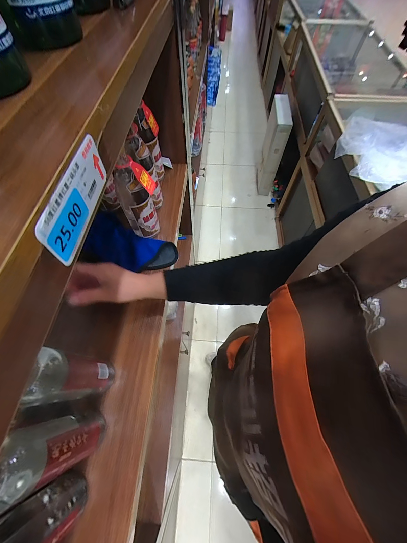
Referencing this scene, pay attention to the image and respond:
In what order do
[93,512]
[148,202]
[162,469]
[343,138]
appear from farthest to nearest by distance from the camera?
1. [343,138]
2. [162,469]
3. [148,202]
4. [93,512]

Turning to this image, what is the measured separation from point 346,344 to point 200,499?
1257mm

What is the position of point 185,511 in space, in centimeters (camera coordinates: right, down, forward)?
(-8.1, 105.3, 91.7)

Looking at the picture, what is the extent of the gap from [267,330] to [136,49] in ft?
1.158

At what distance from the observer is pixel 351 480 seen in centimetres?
13.6

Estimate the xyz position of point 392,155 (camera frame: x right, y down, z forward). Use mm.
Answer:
(708, -434, 780)

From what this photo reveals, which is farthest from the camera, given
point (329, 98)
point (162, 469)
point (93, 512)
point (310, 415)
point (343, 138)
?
point (329, 98)

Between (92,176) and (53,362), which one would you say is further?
(53,362)

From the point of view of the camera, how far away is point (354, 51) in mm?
1647

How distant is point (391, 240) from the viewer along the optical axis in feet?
0.530

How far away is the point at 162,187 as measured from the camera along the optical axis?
643 millimetres

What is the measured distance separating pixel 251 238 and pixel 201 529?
1.622m

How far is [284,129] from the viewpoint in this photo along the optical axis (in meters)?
1.491

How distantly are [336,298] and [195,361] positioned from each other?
1168 millimetres

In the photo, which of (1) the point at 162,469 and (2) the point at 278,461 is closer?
(2) the point at 278,461

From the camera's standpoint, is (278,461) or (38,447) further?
(38,447)

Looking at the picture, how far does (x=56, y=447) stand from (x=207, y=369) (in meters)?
1.050

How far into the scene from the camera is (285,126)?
1477mm

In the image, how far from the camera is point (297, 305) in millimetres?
206

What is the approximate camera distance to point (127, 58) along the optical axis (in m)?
0.223

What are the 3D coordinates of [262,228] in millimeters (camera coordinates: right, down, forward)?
(486, -350, 1708)

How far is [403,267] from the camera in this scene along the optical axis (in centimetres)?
15.6

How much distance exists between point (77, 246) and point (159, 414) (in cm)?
69.3
